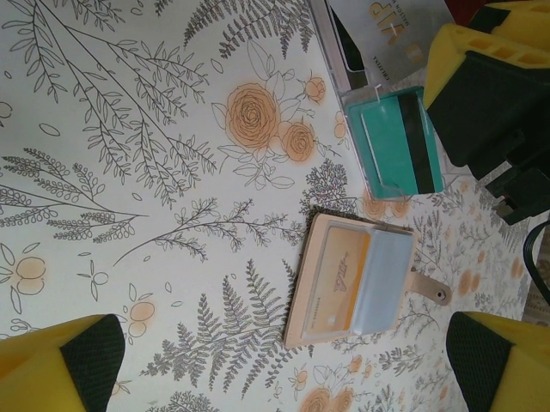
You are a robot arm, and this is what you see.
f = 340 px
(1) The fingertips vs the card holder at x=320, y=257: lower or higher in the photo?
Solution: Lower.
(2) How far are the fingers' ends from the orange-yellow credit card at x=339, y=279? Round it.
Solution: About 7in.
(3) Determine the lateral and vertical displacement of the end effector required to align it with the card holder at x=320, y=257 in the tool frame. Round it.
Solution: Right 1in / down 3in.
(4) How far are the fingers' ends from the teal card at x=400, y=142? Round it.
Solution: About 8in.
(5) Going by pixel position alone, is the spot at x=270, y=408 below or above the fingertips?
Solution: Below.
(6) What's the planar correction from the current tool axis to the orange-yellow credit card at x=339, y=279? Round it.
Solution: Right 2in / down 4in.
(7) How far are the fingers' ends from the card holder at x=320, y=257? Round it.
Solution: About 6in.
